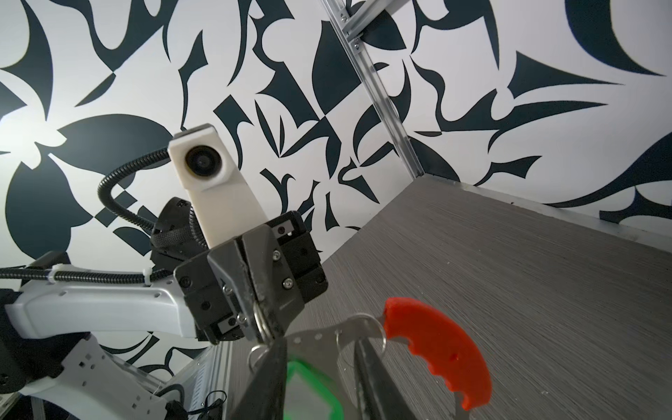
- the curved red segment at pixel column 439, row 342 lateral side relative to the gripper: right
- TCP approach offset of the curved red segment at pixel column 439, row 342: 0.8 centimeters
